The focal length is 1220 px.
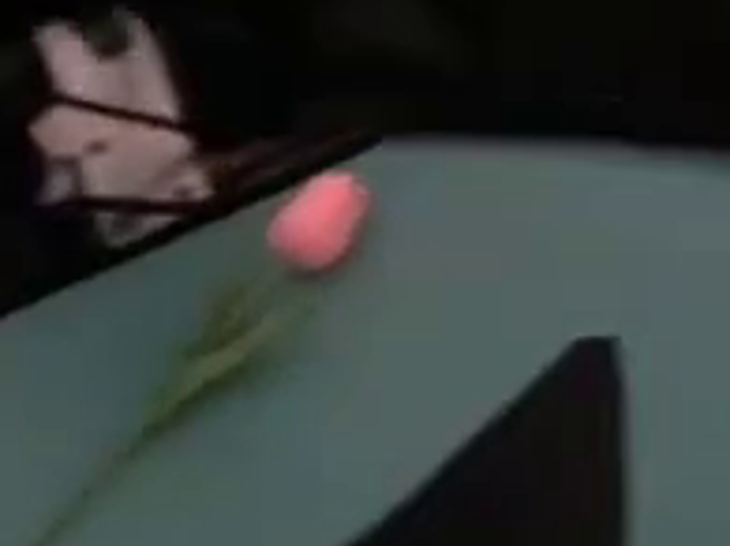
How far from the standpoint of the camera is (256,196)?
2.003ft

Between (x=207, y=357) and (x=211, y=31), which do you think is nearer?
(x=211, y=31)

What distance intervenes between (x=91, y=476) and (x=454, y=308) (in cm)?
16.5

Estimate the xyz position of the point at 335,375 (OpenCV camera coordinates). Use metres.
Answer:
(-0.011, 0.044, 0.543)

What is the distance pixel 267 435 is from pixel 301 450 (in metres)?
0.018

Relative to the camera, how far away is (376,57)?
0.121 m

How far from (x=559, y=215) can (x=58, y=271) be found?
0.236 meters

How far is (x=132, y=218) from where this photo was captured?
2.015ft

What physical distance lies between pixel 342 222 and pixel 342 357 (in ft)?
0.208

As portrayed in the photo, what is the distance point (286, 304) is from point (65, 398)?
0.332 ft

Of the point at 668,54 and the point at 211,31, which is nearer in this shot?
the point at 668,54

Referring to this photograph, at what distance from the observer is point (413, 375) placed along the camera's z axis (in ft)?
1.744

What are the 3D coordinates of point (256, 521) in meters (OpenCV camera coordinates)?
(-0.040, 0.099, 0.514)

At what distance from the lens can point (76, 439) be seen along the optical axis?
1.839 feet

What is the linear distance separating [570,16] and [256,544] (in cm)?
43.2

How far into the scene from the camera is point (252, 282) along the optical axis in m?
0.580

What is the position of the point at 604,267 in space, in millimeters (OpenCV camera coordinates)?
(106, -2, 535)

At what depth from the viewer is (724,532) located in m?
0.451

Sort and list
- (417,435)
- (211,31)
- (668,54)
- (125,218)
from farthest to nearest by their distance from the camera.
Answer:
1. (125,218)
2. (417,435)
3. (211,31)
4. (668,54)

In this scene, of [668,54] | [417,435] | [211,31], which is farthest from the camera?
[417,435]

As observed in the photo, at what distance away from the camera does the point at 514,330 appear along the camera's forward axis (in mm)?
529

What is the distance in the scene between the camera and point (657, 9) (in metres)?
0.094

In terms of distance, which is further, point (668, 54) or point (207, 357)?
point (207, 357)
